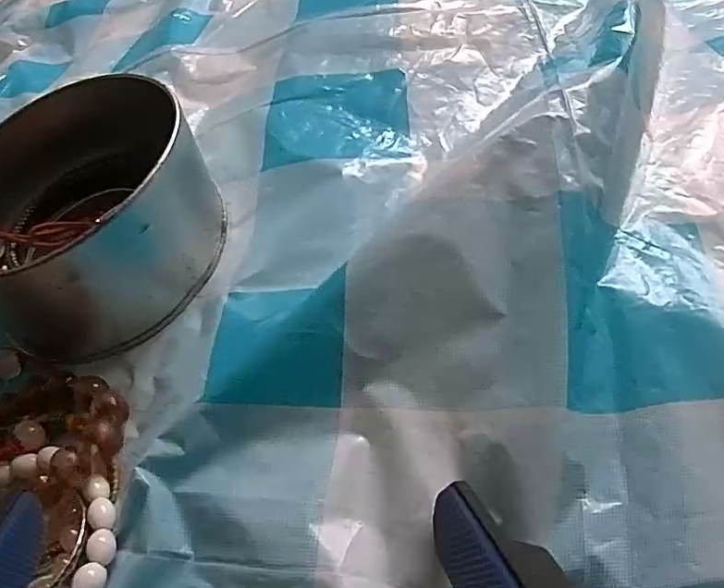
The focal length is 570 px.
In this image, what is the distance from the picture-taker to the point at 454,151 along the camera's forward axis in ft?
0.622

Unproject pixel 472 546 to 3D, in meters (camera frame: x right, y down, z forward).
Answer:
(0.022, 0.044, 0.094)

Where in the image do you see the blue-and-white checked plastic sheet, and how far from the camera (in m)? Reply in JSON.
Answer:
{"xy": [515, 282], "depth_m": 0.136}

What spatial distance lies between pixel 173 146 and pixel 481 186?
0.088 metres

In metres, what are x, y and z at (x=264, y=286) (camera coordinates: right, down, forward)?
(-0.029, -0.002, 0.170)

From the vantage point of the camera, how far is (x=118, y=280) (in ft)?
0.514

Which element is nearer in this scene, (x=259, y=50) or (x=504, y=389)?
(x=504, y=389)

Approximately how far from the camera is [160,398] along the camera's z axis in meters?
0.152

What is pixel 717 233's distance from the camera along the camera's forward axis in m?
0.141

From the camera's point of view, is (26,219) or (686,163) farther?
(26,219)

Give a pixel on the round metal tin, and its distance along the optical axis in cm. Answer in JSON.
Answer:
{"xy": [105, 242], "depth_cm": 14.6}

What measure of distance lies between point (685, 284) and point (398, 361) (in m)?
0.081

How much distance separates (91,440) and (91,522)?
25 millimetres

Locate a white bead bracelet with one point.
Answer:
(88, 559)

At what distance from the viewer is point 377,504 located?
0.122m

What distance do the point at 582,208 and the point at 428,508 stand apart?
0.271 ft

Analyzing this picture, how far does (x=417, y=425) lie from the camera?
13.0cm

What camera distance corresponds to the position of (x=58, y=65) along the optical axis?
0.321 meters

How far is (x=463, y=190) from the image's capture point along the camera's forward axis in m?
0.148
